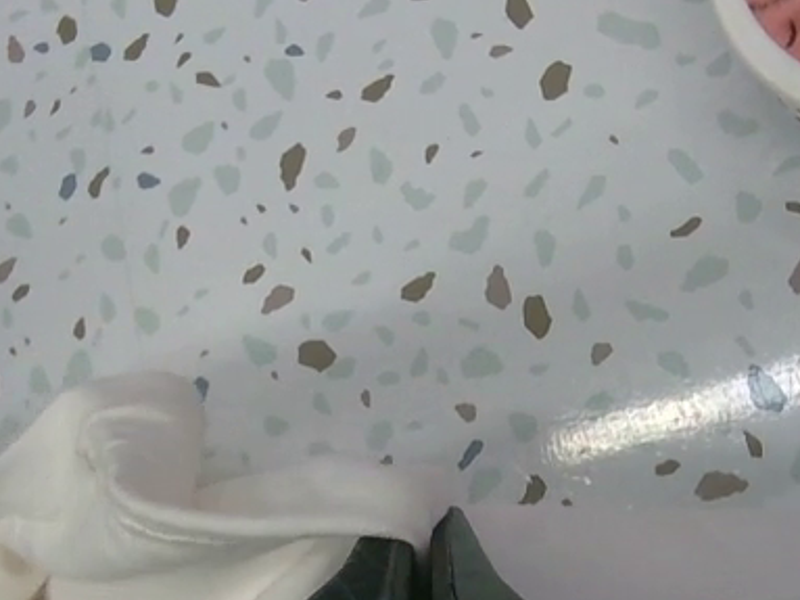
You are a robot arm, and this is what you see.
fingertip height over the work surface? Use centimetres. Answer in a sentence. The drop is 22.3 cm.
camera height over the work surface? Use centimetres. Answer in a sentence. The camera is at 36.5 cm.
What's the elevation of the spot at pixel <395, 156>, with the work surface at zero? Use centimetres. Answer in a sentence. It's 0.0 cm up.
